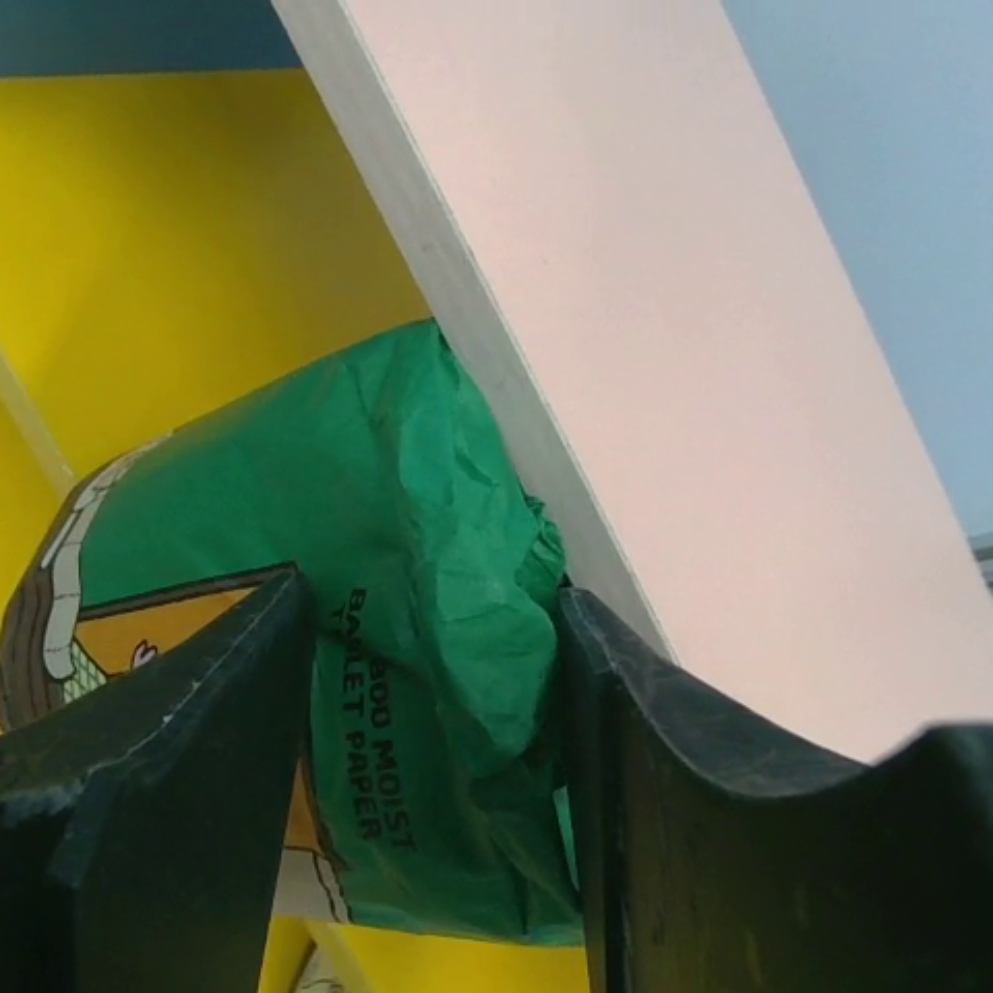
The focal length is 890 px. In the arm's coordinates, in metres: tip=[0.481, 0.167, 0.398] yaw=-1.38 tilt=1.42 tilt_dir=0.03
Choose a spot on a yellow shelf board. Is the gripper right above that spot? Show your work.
Yellow shelf board: at (137, 212)
Spot straight below the gripper: (431, 598)
Gap right in the picture ≈ -0.031 m
Gap up in the picture ≈ 0.129 m
Picture right, in the arm's axes = (cos(yaw), sin(yaw)) = (cos(-1.38), sin(-1.38)) = (0.190, -0.982)
Picture up, in the arm's axes = (-sin(yaw), cos(yaw)) = (0.982, 0.190)
Move = gap right × picture right + gap up × picture up = -0.031 × (0.190, -0.982) + 0.129 × (0.982, 0.190) = (0.121, 0.055) m
Goal = tip + move = (0.481, 0.167) + (0.121, 0.055) = (0.602, 0.222) m
Distance to move = √(0.121² + 0.055²) = 0.133 m
Lined up (within 0.02 m)? 0.133 ≥ 0.02, so no
